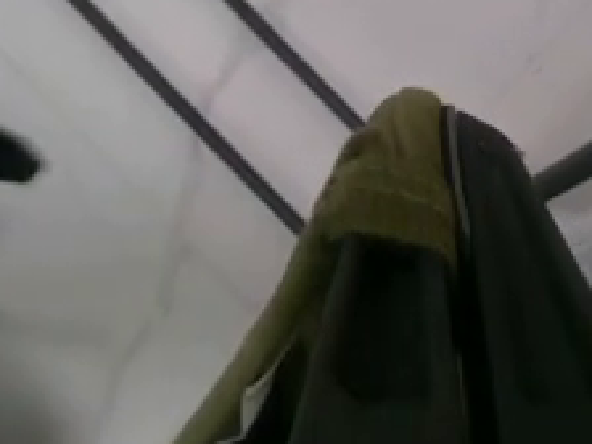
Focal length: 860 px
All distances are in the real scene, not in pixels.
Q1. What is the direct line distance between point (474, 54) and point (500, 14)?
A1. 3.2 inches.

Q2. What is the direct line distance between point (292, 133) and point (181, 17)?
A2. 7.6 inches.

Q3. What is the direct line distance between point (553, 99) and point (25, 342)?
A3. 28.5 inches.

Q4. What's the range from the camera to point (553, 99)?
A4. 44.4 inches.

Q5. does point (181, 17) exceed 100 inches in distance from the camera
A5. Nope.

